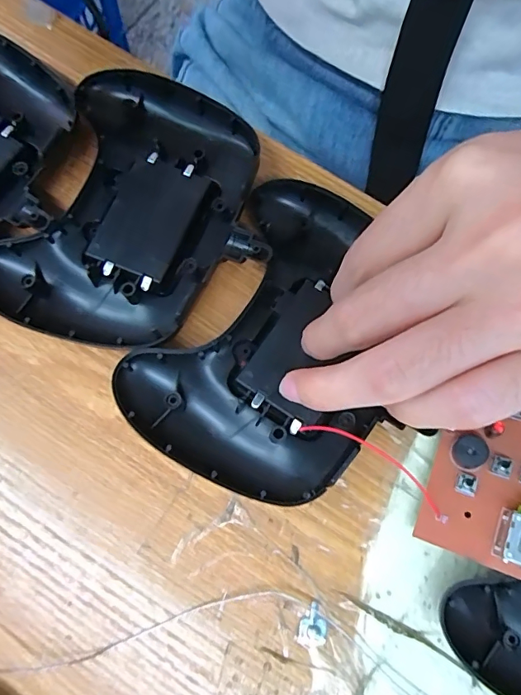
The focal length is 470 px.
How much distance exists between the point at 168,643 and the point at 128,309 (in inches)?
5.04

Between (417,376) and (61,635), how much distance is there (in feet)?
0.52

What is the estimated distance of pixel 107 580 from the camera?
0.575 feet

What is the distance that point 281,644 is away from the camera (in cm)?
17.0

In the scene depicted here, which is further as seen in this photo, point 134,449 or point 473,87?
point 473,87

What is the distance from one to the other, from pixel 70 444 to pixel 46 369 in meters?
0.03

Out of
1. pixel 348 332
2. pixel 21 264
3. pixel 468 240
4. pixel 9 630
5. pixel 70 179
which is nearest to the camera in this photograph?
pixel 468 240

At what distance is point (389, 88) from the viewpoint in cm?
28.4

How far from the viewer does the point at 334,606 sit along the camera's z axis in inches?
6.83

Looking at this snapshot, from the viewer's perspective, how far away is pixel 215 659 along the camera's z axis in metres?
0.17

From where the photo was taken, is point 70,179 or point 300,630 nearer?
point 300,630

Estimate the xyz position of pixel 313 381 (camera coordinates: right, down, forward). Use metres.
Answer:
(0.016, 0.010, 0.140)

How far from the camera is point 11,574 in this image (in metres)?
0.18

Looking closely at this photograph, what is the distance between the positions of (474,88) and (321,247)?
6.36 inches

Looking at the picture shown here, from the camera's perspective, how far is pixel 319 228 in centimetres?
20.8

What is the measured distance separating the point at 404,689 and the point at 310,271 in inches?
6.30

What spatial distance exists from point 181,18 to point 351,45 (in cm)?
116.6

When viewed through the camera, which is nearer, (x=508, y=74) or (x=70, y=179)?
(x=70, y=179)

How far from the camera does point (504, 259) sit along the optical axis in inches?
4.18

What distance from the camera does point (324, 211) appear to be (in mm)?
209

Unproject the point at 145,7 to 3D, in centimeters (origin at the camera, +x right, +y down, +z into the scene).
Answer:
(-28.5, -84.4, 120.4)

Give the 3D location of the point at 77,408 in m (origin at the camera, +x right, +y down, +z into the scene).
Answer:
(-0.075, 0.025, 0.193)

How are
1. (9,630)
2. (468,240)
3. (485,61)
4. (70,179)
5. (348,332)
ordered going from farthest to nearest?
(485,61) > (70,179) > (9,630) > (348,332) > (468,240)
